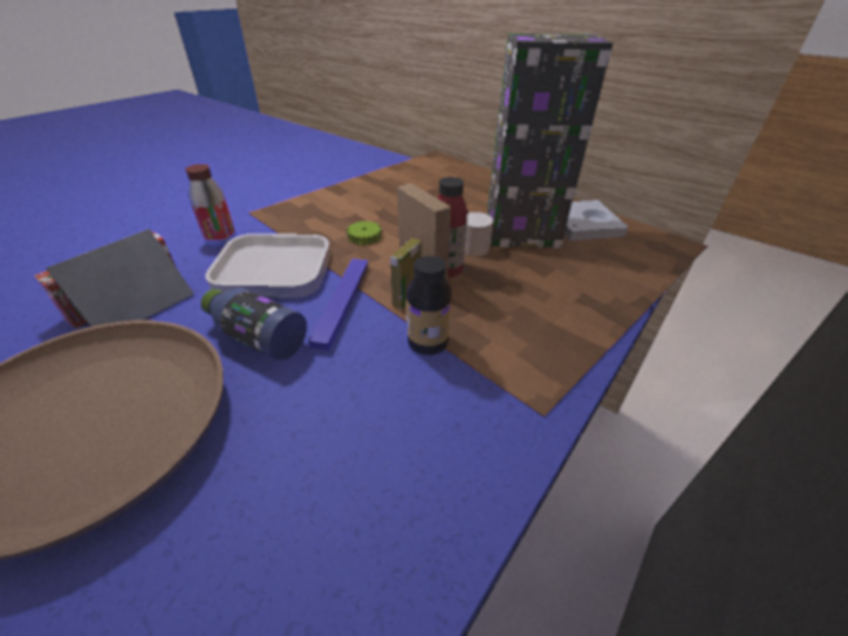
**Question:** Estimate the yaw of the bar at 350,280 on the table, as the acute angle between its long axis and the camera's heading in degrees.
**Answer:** 8

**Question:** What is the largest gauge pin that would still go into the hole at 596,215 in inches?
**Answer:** 2

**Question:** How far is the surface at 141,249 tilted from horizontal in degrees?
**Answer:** 55

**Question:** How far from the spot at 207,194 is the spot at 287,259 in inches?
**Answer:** 5

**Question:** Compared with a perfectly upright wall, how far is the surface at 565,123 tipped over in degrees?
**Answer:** 0

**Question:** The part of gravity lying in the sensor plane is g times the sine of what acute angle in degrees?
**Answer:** 50

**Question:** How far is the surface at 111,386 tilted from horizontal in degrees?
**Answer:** 0

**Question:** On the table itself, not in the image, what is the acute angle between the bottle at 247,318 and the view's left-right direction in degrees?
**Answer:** 29

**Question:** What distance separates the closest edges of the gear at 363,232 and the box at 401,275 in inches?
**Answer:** 5

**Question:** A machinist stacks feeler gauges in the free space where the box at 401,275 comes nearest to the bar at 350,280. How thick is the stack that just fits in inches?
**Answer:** 2

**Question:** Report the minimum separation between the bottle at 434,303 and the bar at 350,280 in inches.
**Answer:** 3

